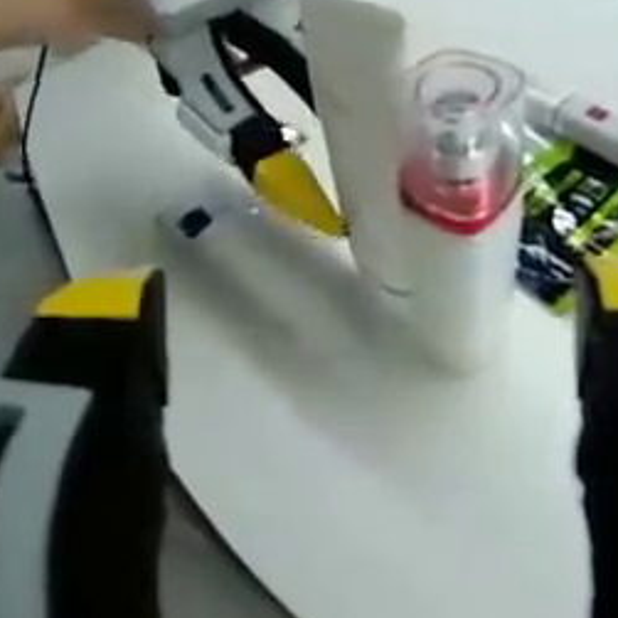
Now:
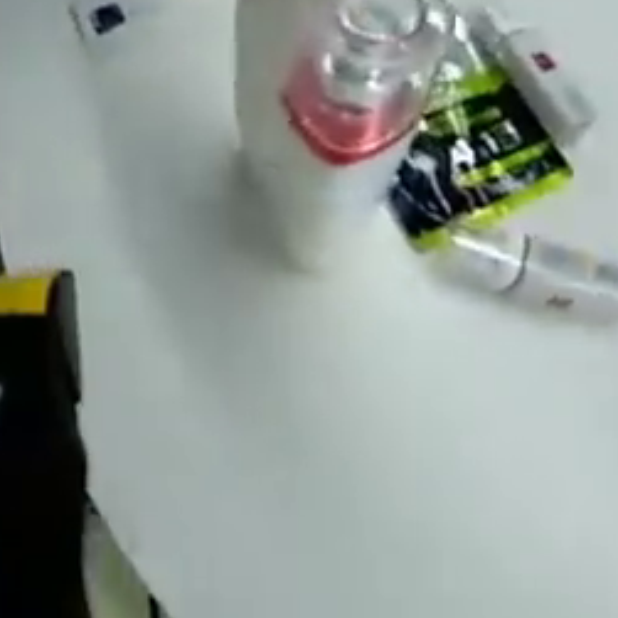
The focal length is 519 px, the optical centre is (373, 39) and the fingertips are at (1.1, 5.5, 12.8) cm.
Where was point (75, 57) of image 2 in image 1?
[174, 263]
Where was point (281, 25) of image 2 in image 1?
[379, 144]
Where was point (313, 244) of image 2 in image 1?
[464, 334]
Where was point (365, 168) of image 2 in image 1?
[492, 236]
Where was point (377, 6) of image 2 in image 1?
[456, 92]
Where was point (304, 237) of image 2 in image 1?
[452, 334]
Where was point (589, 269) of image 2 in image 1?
out of view
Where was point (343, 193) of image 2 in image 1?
[480, 266]
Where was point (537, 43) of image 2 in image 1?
[586, 102]
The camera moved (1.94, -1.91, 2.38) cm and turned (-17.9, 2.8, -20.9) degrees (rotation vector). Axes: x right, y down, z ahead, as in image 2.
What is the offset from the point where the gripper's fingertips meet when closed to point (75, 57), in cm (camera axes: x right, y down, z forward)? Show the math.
Match in image 1: (174, 263)
Lens distortion: too large to triangulate
Depth by eye ≈ 29.5 cm
Right of the camera ≈ -19.2 cm
Down from the camera ≈ 1.2 cm
Offset = (right, down, depth) - fingertips = (-19.2, 1.2, 29.5) - (1.1, 5.5, 12.8) = (-20.3, -4.3, 16.7) cm
Is that point where the fingertips would close? no
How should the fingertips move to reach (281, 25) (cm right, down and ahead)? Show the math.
Match in image 1: (379, 144)
Lens distortion: small
With the camera's turn undone = (379, 144) rotated by (17.9, -2.8, 20.9) degrees = (346, -26)
Shift in x = 346 - 281 = 65 px
Pixels from centre = 346 - 373 = -27 px
Depth = (focal length * move right - pixels from centre * move ahead) / shift = (519 * 1.94 - (-27) * 2.38) / 65 = (1006.86 - (-64.26)) / 65 = 1071.12 / 65 = 16.5 cm
Right of the camera = (x - centre x) * depth / focal length = (281 - 373) * 16.5 / 519 = -2.9 cm
Down from the camera = (y - centre y) * depth / focal length = (25 - 39) * 16.5 / 519 = -0.4 cm
Offset = (right, down, depth) - fingertips = (-2.9, -0.4, 16.5) - (1.1, 5.5, 12.8) = (-4.0, -5.9, 3.7) cm
Is that point where the fingertips would close? no
